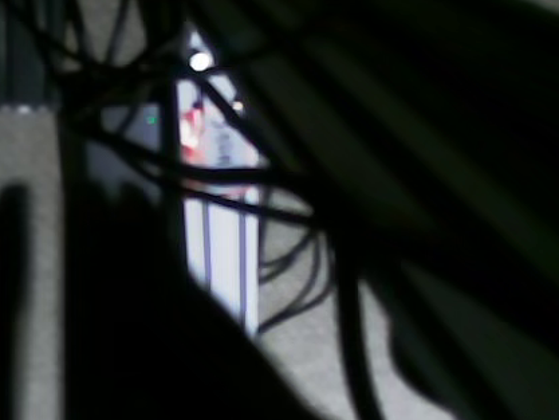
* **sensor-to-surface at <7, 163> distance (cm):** 61
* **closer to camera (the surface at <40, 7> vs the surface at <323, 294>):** surface at <40, 7>
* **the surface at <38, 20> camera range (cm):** 54
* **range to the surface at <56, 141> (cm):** 61
